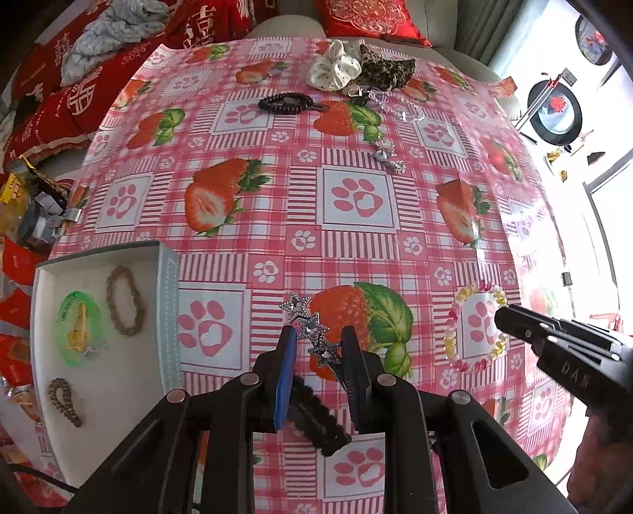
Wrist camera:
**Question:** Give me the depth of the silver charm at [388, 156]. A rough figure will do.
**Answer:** 24 centimeters.

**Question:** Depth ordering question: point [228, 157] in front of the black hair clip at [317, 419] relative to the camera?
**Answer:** Nope.

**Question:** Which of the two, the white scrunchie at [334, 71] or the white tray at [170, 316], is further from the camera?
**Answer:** The white scrunchie.

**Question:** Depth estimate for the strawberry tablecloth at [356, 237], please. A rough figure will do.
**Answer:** 21 centimeters.

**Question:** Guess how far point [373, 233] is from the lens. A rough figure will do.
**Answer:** 21 centimeters.

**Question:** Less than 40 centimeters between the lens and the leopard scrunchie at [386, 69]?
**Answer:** Yep.

